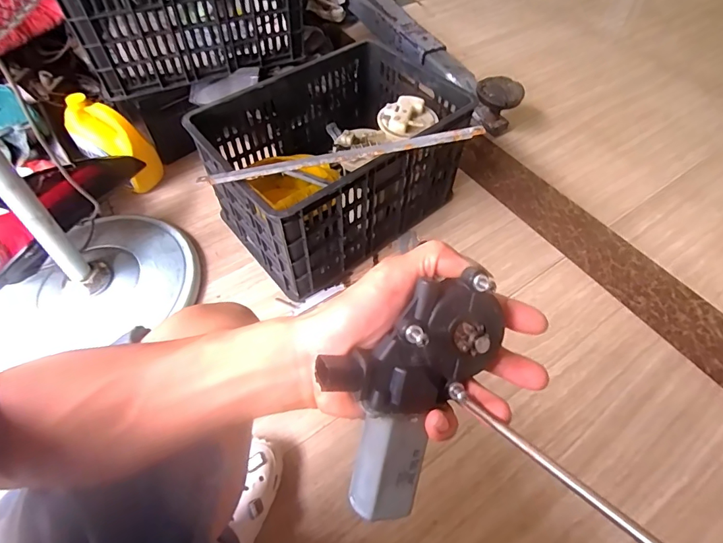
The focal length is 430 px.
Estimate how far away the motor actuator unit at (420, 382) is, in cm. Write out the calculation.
Endpoints: (484, 269), (351, 507)
Real size ≈ 16.3 cm
Apparent size = sqrt((484 - 351)^2 + (507 - 269)^2) = 273 px
Depth = focal length * real size / apparent size = 430 * 16.3 / 273 = 25.7 cm
